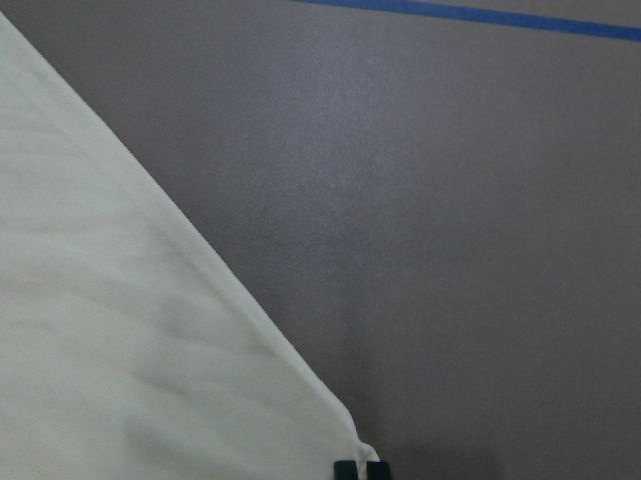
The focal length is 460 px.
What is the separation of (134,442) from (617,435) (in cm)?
17.7

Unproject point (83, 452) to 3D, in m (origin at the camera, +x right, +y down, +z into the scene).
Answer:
(-0.081, 0.073, 0.157)

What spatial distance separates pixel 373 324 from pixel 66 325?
0.116 meters

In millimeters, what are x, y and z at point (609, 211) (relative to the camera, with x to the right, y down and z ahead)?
(132, -12, 213)

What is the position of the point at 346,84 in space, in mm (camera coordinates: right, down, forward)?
(12, -76, 228)

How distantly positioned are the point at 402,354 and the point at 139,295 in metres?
0.104

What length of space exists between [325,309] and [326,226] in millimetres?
36

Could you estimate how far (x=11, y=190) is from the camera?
19.1 cm

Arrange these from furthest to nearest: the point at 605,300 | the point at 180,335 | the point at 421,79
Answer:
the point at 421,79 → the point at 605,300 → the point at 180,335

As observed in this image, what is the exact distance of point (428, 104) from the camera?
0.228 m

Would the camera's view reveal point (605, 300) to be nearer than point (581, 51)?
Yes

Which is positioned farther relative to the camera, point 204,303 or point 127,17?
point 127,17

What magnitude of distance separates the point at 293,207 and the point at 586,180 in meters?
0.139

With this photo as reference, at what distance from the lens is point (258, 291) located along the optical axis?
185 millimetres

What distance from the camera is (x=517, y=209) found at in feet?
0.687

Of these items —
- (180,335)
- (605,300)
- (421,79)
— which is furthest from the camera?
(421,79)

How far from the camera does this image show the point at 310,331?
0.181 metres

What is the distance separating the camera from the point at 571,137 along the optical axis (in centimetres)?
22.7

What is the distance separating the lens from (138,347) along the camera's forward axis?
0.171 metres

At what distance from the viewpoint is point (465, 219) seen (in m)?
0.205

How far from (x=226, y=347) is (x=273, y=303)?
25mm

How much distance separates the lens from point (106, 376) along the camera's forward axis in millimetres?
166

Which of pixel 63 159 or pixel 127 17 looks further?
pixel 127 17
